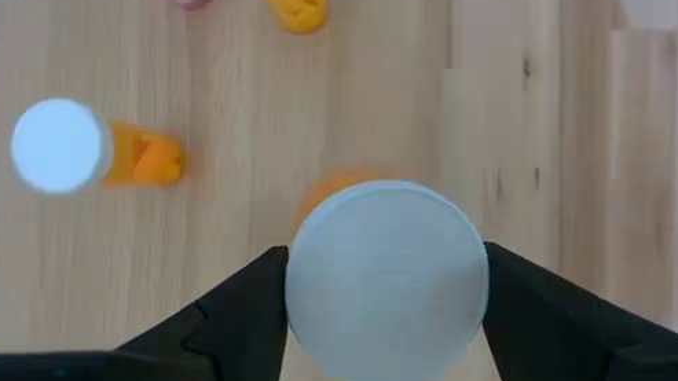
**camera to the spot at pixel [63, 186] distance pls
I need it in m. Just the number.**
0.122

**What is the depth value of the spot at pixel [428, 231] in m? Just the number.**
0.093

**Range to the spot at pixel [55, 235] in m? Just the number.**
0.184

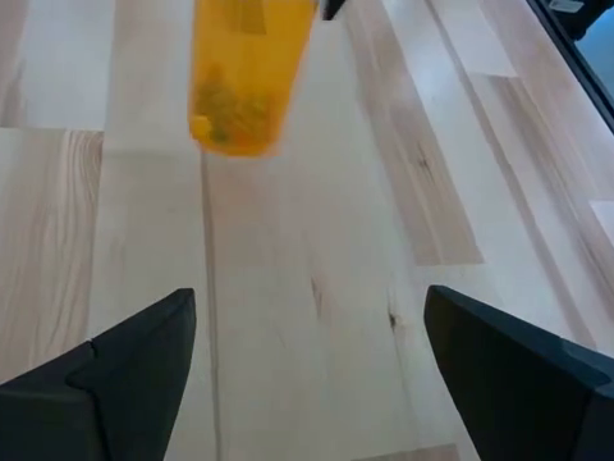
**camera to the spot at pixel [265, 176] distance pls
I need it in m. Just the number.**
0.197

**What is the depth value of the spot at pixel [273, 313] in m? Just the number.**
0.164

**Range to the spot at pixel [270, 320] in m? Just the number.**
0.162

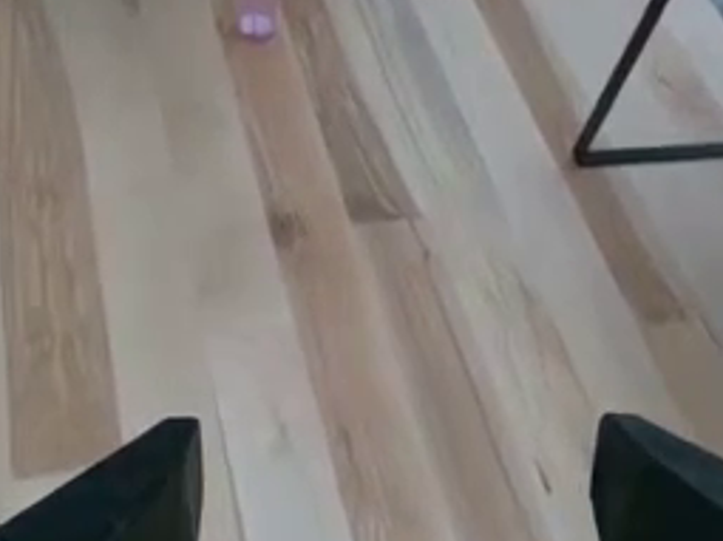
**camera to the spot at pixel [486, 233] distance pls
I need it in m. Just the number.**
0.497

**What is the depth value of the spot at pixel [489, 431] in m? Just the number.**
0.424

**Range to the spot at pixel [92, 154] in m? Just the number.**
0.482

